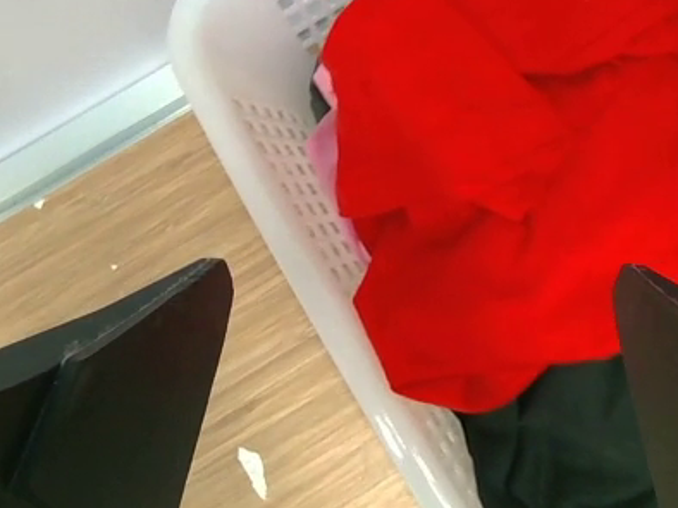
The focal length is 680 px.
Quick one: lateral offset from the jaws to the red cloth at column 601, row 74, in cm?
right 6.8
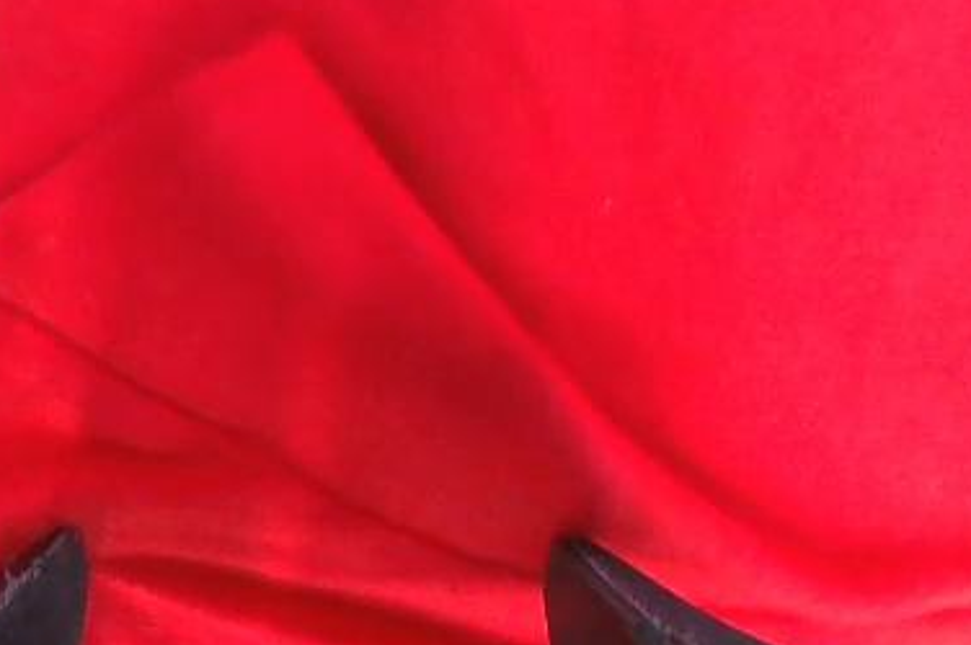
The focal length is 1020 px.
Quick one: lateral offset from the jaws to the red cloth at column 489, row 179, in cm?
right 2.2
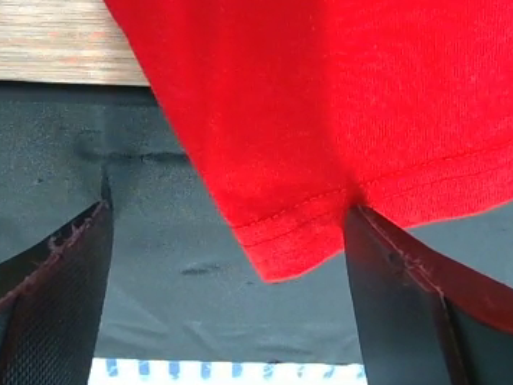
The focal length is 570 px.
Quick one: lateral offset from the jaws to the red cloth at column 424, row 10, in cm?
right 4.1
